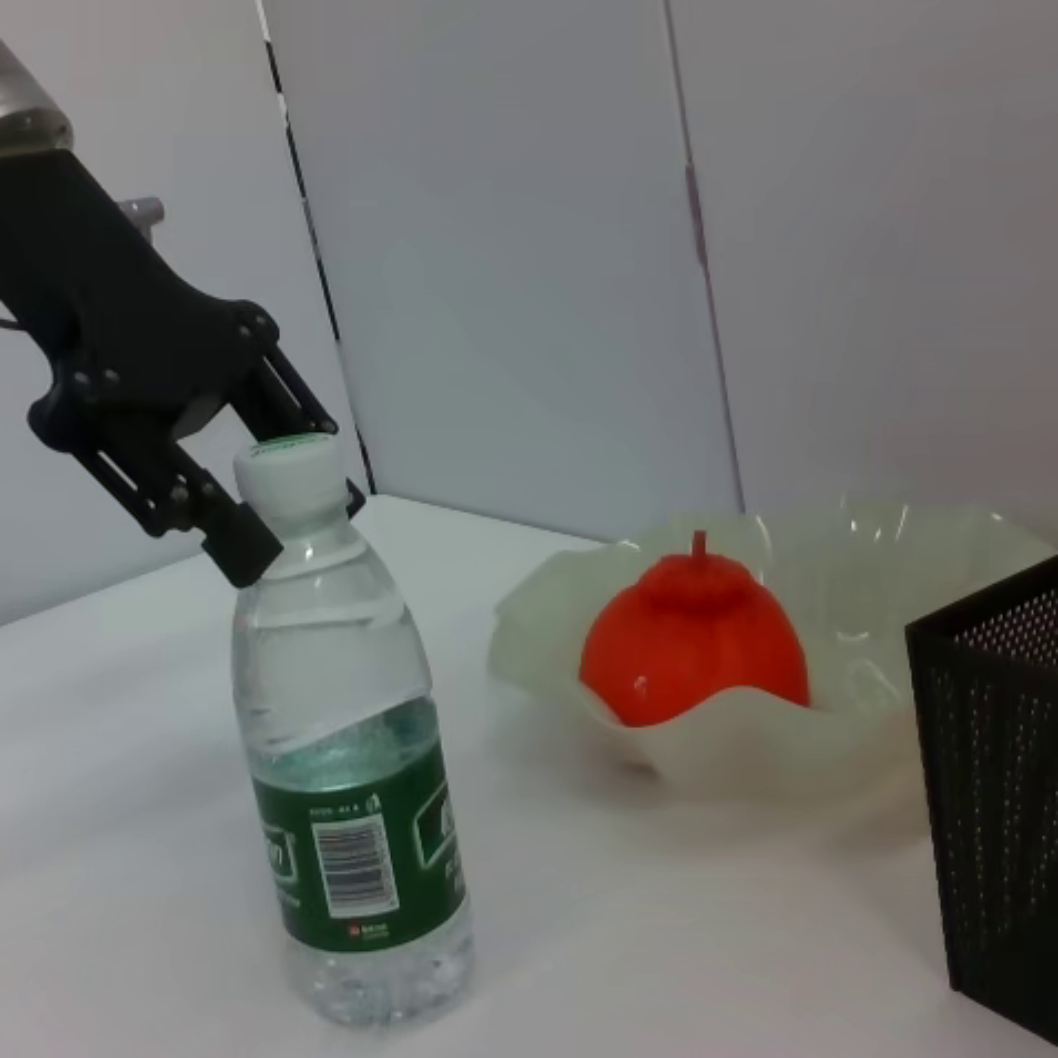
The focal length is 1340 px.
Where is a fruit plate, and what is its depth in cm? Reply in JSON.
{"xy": [855, 568], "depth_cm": 59.5}
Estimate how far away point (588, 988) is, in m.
0.415
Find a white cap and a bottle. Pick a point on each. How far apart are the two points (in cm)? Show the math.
White cap: at (293, 475), depth ≈ 38.0 cm
Bottle: at (338, 719), depth ≈ 38.1 cm
Offset in the image plane ≈ 7.1 cm
Depth offset = 38.1 − 38.0 = 0.1 cm
Total distance = √(offset in the image plane² + depth offset²) = √(7.1² + 0.1²) = 7.1 cm
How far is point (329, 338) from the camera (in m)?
1.022
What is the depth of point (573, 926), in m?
0.448
